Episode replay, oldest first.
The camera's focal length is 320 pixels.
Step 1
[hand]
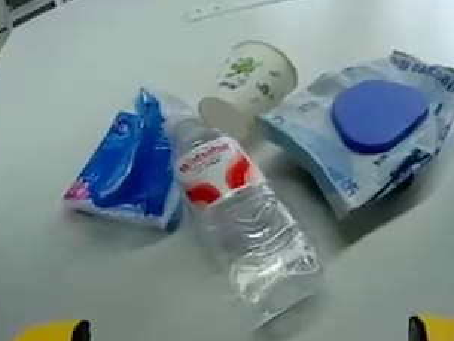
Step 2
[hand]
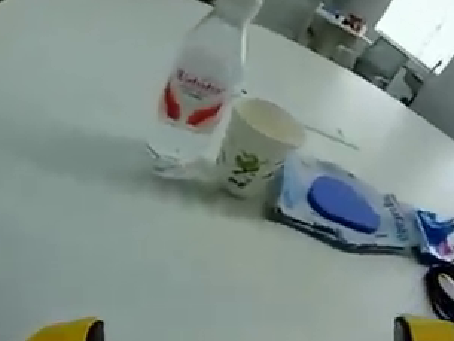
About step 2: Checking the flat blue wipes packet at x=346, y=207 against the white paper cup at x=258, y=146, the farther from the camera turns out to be the flat blue wipes packet.
